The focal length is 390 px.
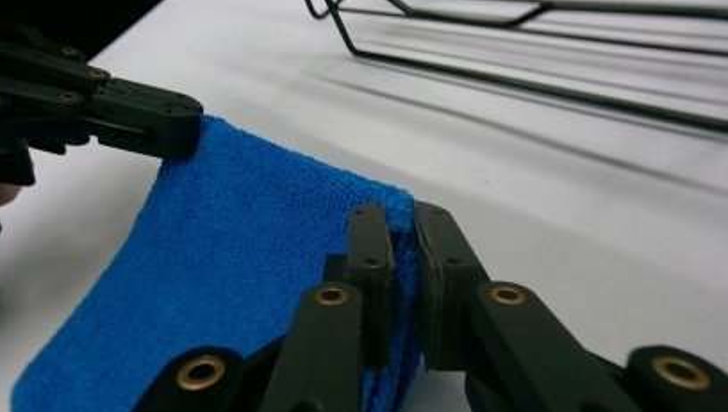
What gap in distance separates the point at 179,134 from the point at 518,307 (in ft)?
0.513

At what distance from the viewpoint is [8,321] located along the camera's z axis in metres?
0.228

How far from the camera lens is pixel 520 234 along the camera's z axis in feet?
0.476

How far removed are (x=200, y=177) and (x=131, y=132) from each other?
3.3cm

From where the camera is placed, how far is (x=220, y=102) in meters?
0.281

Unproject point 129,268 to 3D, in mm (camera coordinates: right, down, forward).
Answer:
(-106, 28, 173)

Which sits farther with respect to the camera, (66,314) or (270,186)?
(66,314)

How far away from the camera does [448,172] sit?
17.3cm

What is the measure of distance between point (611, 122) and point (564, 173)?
0.031 metres

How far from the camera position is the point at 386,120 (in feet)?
0.677

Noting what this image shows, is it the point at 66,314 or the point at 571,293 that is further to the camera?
the point at 66,314

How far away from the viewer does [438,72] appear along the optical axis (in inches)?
8.38

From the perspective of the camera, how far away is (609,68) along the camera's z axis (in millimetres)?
173

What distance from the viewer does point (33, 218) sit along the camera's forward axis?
0.942 feet

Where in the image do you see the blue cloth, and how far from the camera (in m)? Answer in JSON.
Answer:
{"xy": [227, 254], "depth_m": 0.158}

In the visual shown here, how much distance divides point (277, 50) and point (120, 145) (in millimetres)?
161

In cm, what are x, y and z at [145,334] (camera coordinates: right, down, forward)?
(-9.0, 5.3, 15.8)

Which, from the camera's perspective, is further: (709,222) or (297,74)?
(297,74)
